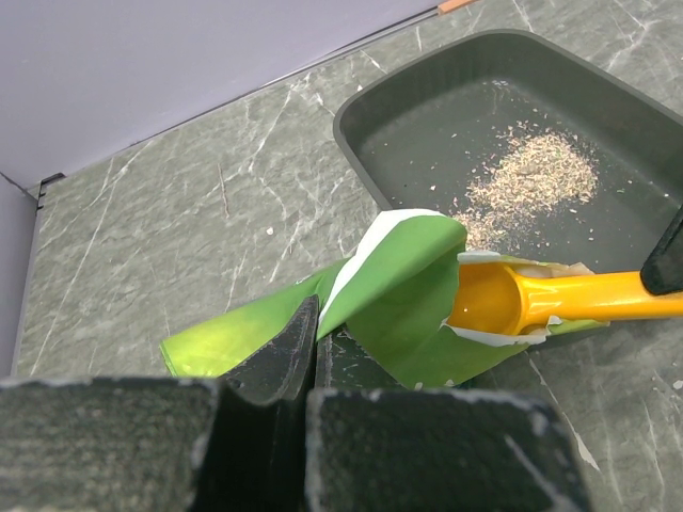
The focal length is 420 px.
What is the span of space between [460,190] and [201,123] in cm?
41.3

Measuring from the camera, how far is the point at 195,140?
0.616 meters

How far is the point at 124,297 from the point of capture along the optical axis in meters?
0.488

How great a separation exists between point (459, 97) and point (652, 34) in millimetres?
242

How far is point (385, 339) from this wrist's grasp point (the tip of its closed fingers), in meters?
0.025

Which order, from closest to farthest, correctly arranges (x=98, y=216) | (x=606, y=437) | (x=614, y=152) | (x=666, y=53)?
(x=606, y=437) < (x=614, y=152) < (x=666, y=53) < (x=98, y=216)

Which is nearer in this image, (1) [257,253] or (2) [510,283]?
(2) [510,283]

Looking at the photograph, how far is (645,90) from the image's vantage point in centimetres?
46.0

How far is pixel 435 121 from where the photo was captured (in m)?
0.507

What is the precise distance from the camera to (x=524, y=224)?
40.5cm

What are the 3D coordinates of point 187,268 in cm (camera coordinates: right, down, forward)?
(-17.9, 1.1, 48.7)

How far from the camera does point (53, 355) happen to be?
1.534 feet

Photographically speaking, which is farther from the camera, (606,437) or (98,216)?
(98,216)

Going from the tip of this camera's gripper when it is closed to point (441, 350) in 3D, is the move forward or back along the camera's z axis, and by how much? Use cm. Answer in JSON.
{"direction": "forward", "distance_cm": 2.3}

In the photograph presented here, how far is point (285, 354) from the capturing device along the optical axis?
94 millimetres

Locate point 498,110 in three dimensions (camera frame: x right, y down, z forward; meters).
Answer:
(0.188, -0.175, 0.491)

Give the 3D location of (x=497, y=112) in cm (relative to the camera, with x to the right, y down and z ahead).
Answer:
(18.6, -17.2, 48.9)

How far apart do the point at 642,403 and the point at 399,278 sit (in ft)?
0.963

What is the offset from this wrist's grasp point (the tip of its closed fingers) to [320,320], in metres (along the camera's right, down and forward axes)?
(0.000, 0.000, -0.029)

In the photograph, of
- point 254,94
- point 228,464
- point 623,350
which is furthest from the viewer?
point 254,94

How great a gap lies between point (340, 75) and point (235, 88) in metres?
0.174

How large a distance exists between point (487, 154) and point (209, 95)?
44.3 centimetres

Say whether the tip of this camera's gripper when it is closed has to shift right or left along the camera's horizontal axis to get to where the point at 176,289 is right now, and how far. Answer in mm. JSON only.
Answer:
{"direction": "left", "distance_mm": 180}

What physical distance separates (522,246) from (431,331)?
10.73 inches

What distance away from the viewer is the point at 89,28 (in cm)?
54.0

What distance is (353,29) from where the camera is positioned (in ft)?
2.165

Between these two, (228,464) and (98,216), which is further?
(98,216)
